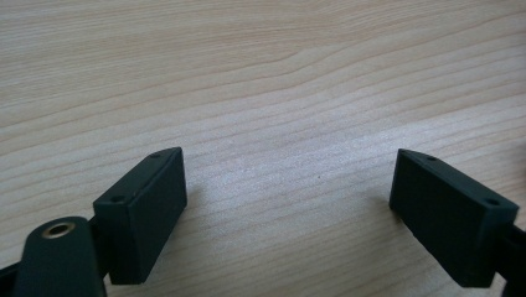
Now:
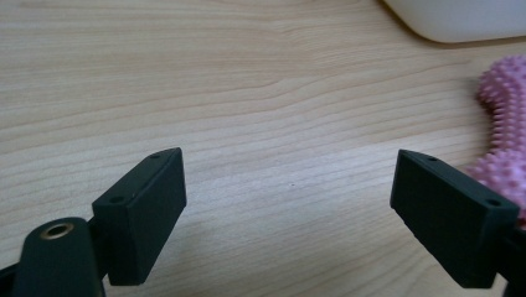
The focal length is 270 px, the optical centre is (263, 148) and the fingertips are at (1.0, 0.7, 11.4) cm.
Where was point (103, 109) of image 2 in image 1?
[101, 100]
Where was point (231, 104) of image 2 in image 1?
[242, 84]
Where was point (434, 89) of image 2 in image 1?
[496, 46]
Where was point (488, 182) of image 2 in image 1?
out of view
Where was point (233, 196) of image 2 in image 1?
[248, 193]
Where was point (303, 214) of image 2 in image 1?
[330, 210]
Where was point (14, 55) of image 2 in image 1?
[9, 47]
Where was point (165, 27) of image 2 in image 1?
[166, 2]
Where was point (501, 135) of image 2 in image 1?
out of view
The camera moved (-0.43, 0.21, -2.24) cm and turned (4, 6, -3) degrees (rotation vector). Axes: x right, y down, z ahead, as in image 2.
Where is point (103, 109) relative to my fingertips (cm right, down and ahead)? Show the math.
In image 1: (101, 100)
Lens distortion: small
Corrected for the turn = (101, 100) rotated by (-4, -6, 3) degrees = (65, 107)
Parallax in x = 65 - 103 = -38 px
Pixels from centre = 65 - 263 = -198 px
Depth = (focal length · move right - pixels from centre · move ahead) / parallax = (270 · (-0.43) - (-198) · (-2.24)) / (-38) = (-116.1 - 443.52) / (-38) = -559.62 / (-38) = 14.7 cm
Right of the camera = (x - centre x) · depth / focal length = (103 - 263) · 14.7 / 270 = -8.7 cm
Down from the camera = (y - centre y) · depth / focal length = (109 - 148) · 14.7 / 270 = -2.1 cm
From the fingertips = (right, down, depth) - fingertips = (-8.7, -2.1, 14.7) - (1.0, 0.7, 11.4) = (-9.7, -2.8, 3.3) cm
Between the fingers? no
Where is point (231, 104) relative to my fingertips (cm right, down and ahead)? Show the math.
In image 1: (242, 84)
Lens distortion: small
Corrected for the turn = (242, 84) rotated by (-4, -6, 3) degrees = (217, 101)
Parallax in x = 217 - 231 = -14 px
Pixels from centre = 217 - 263 = -46 px
Depth = (focal length · move right - pixels from centre · move ahead) / parallax = (270 · (-0.43) - (-46) · (-2.24)) / (-14) = (-116.1 - 103.04) / (-14) = -219.14 / (-14) = 15.7 cm
Right of the camera = (x - centre x) · depth / focal length = (231 - 263) · 15.7 / 270 = -1.9 cm
Down from the camera = (y - centre y) · depth / focal length = (104 - 148) · 15.7 / 270 = -2.6 cm
From the fingertips = (right, down, depth) - fingertips = (-1.9, -2.6, 15.7) - (1.0, 0.7, 11.4) = (-2.9, -3.3, 4.3) cm
Between the fingers? no
